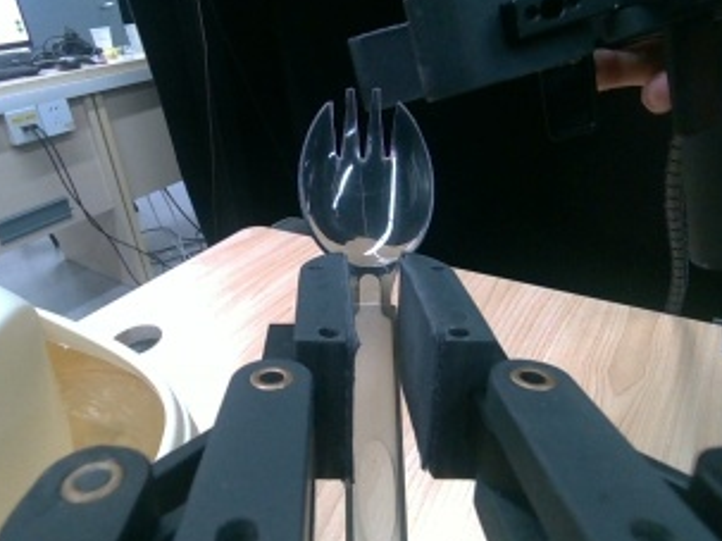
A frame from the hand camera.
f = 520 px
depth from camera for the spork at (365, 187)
It's about 14.1cm away.
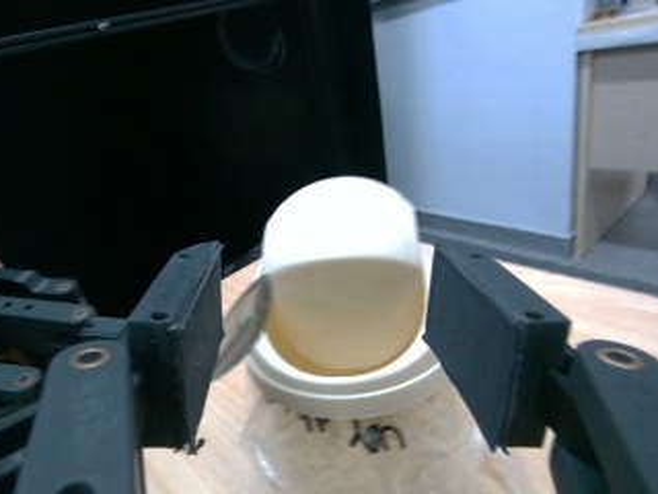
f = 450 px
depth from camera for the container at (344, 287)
It's about 25.2cm away.
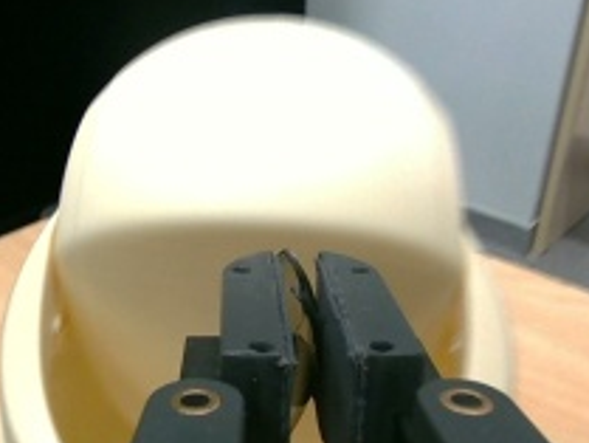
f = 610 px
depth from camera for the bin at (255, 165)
It's about 12.7cm away.
